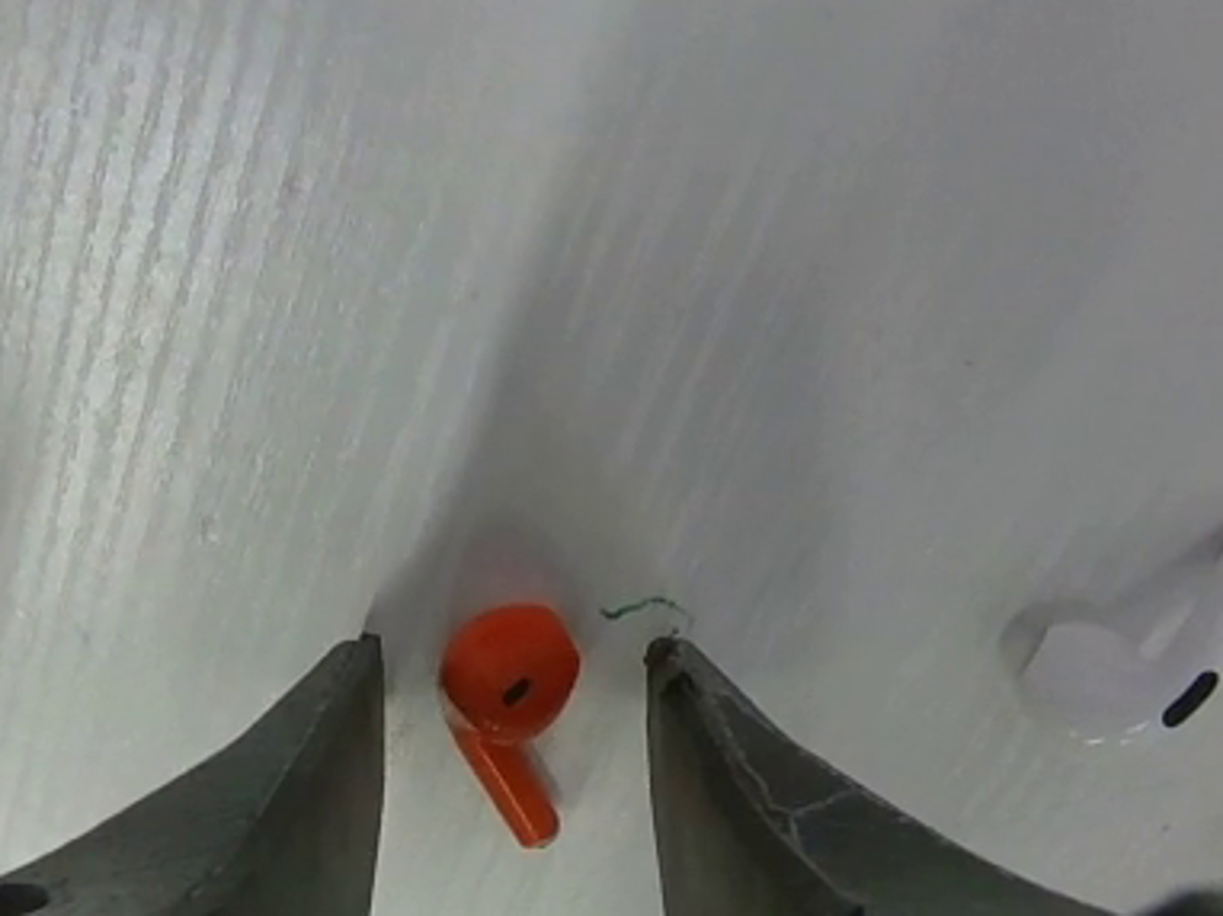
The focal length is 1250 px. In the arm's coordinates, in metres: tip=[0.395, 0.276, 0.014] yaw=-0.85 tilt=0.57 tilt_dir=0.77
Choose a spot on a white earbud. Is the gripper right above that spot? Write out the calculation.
White earbud: pixel (1102, 680)
Where the gripper would land: (516, 664)
Error right in the picture ≈ 0.067 m
Error up in the picture ≈ 0.001 m
Picture right, in the arm's axes = (cos(yaw), sin(yaw)) = (cos(-0.85), sin(-0.85)) = (0.660, -0.751)
Picture up, in the arm's axes = (-sin(yaw), cos(yaw)) = (0.751, 0.660)
Move = error right × picture right + error up × picture up = 0.067 × (0.660, -0.751) + 0.001 × (0.751, 0.660) = (0.045, -0.050) m
Target = tip + move = (0.395, 0.276) + (0.045, -0.050) = (0.440, 0.226) m
Distance to move = √(0.045² + (-0.050)²) = 0.067 m
Lined up (within 0.02 m)? 0.067 ≥ 0.02, so no
